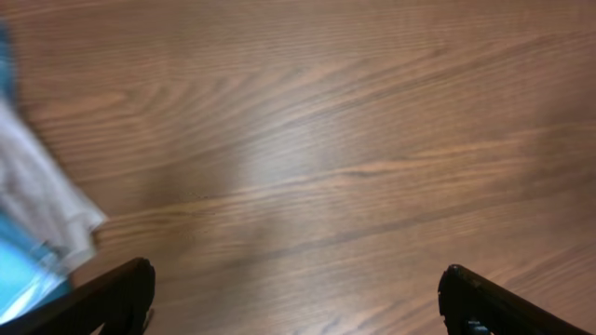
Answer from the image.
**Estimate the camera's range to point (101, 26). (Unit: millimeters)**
Approximately 302 millimeters

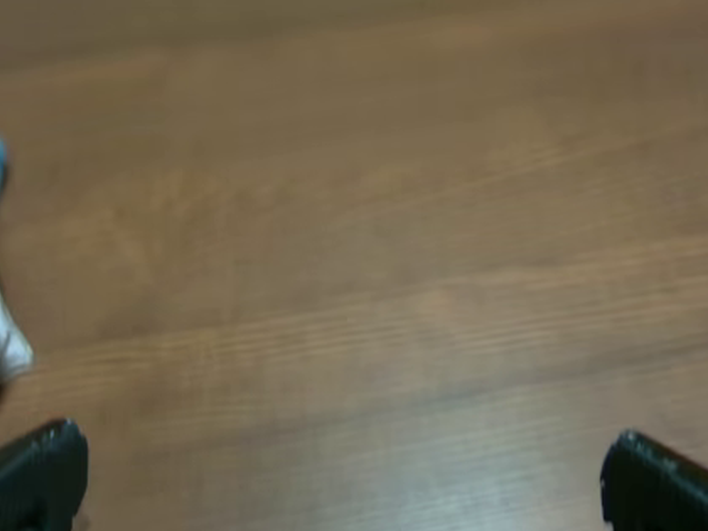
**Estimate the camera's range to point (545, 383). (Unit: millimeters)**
Approximately 300 millimeters

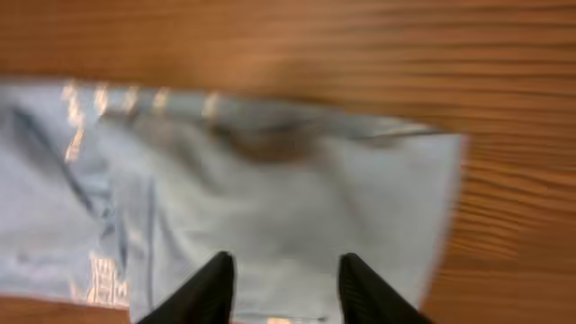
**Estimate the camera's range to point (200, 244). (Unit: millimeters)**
Approximately 217 millimeters

